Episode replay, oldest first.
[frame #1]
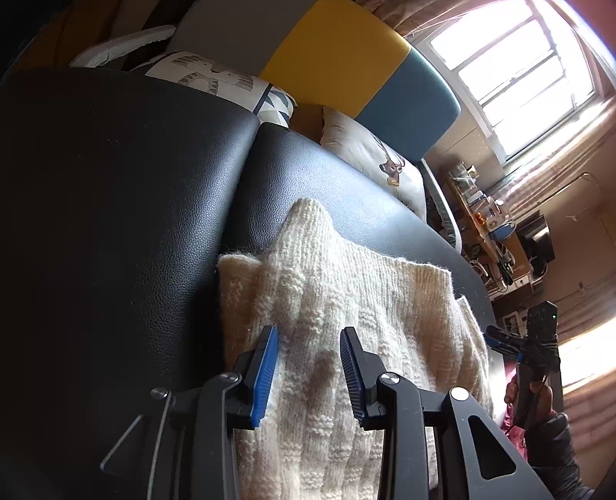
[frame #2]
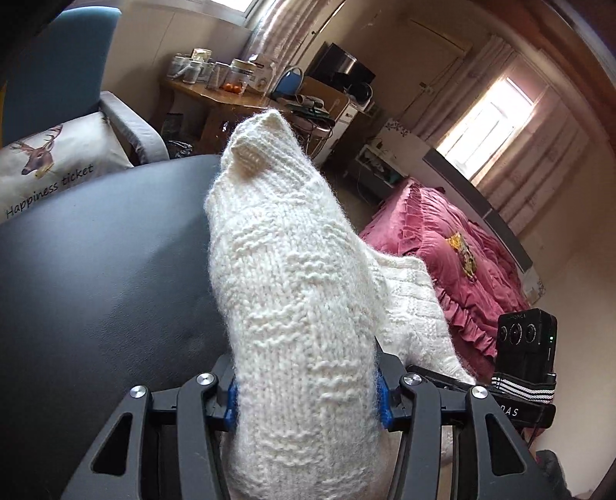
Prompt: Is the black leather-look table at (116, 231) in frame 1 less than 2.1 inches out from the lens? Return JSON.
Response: {"answer": false}

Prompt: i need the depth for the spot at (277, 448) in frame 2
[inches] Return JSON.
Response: {"answer_in": 2.5}

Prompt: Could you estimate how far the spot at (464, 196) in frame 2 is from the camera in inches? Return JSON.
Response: {"answer_in": 82.5}

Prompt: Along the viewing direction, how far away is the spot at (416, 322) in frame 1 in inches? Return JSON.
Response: {"answer_in": 7.0}

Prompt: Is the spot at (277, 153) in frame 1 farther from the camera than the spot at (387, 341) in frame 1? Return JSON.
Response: {"answer": true}

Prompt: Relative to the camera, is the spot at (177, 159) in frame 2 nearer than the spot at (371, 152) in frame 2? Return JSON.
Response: {"answer": true}

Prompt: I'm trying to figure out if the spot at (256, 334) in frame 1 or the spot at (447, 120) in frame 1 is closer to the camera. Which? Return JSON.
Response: {"answer": "spot at (256, 334) in frame 1"}

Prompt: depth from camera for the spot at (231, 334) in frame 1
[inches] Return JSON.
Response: {"answer_in": 5.2}

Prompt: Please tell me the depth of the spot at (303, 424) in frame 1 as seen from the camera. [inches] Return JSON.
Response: {"answer_in": 4.4}

